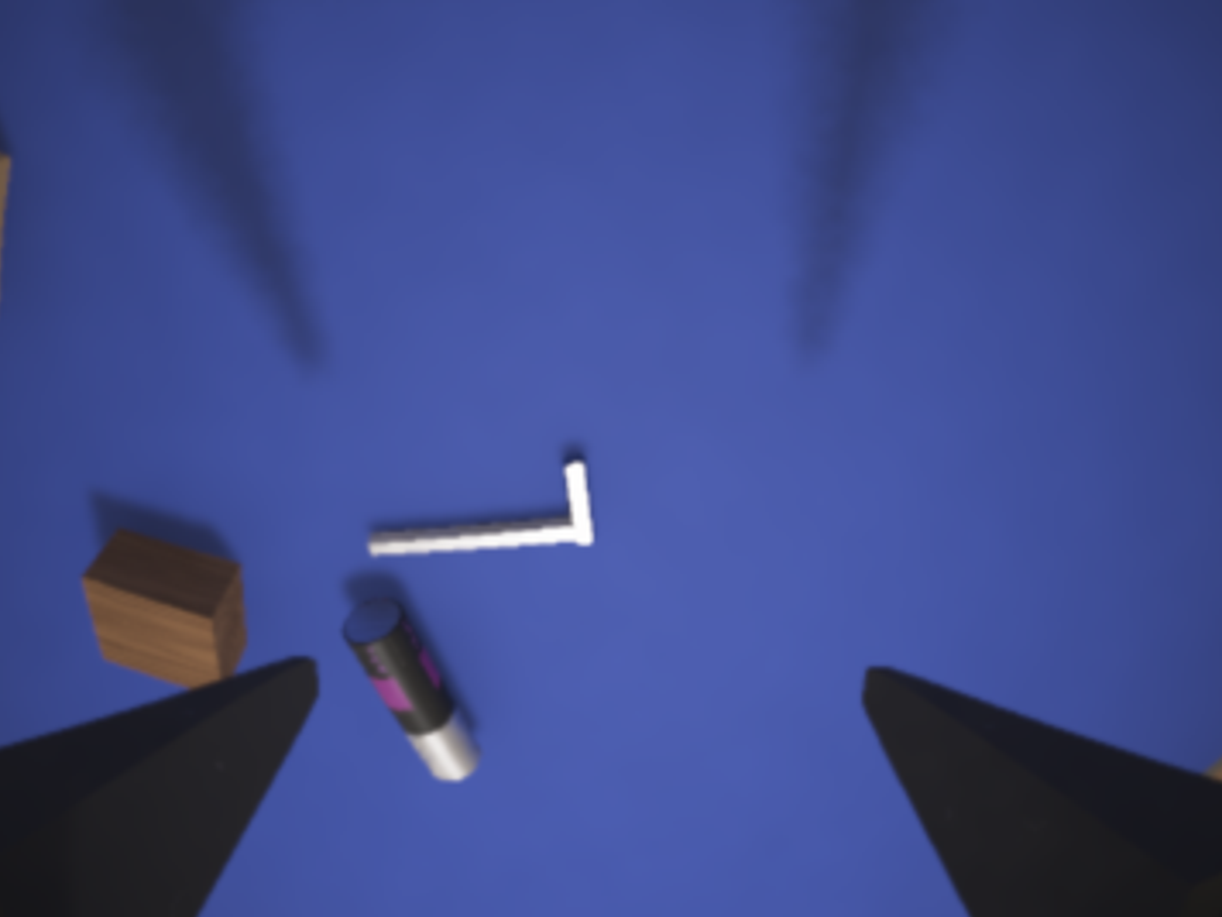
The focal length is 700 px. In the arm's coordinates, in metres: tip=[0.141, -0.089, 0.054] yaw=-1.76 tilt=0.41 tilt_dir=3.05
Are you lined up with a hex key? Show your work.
Hex key: at (506, 530)
Spot straight below the gripper: (584, 510)
Offset right in the image: about -0.019 m
Offset up in the image: about -0.007 m
Image right, in the arm's axes = (cos(yaw), sin(yaw)) = (cos(-1.76), sin(-1.76)) = (-0.188, -0.982)
Image up, in the arm's axes = (-sin(yaw), cos(yaw)) = (0.982, -0.188)
Move = offset right * image right + offset up * image up = -0.019 * (-0.188, -0.982) + (-0.007) * (0.982, -0.188) = (-0.003, 0.020) m
Target = tip + move = (0.141, -0.089) + (-0.003, 0.020) = (0.138, -0.069) m
Distance to move = sqrt((-0.003)^2 + 0.020^2) = 0.02022 m
Lined up (within 0.02 m)? 0.02022 >= 0.02, so no
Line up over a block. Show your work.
Block: at (166, 609)
Spot straight below the gripper: (584, 510)
Offset right in the image: about -0.111 m
Offset up in the image: about -0.022 m
Image right, in the arm's axes = (cos(yaw), sin(yaw)) = (cos(-1.76), sin(-1.76)) = (-0.188, -0.982)
Image up, in the arm's axes = (-sin(yaw), cos(yaw)) = (0.982, -0.188)
Move = offset right * image right + offset up * image up = -0.111 * (-0.188, -0.982) + (-0.022) * (0.982, -0.188) = (-0.001, 0.113) m
Target = tip + move = (0.141, -0.089) + (-0.001, 0.113) = (0.140, 0.024) m
Distance to move = sqrt((-0.001)^2 + 0.113^2) = 0.113 m
Lined up before the move (within 0.02 m)? 0.113 >= 0.02, so no
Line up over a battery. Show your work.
Battery: at (413, 688)
Spot straight below the gripper: (584, 510)
Offset right in the image: about -0.047 m
Offset up in the image: about -0.053 m
Image right, in the arm's axes = (cos(yaw), sin(yaw)) = (cos(-1.76), sin(-1.76)) = (-0.188, -0.982)
Image up, in the arm's axes = (-sin(yaw), cos(yaw)) = (0.982, -0.188)
Move = offset right * image right + offset up * image up = -0.047 * (-0.188, -0.982) + (-0.053) * (0.982, -0.188) = (-0.043, 0.056) m
Target = tip + move = (0.141, -0.089) + (-0.043, 0.056) = (0.098, -0.033) m
Distance to move = sqrt((-0.043)^2 + 0.056^2) = 0.071 m
Lined up before the move (within 0.02 m)? 0.071 >= 0.02, so no
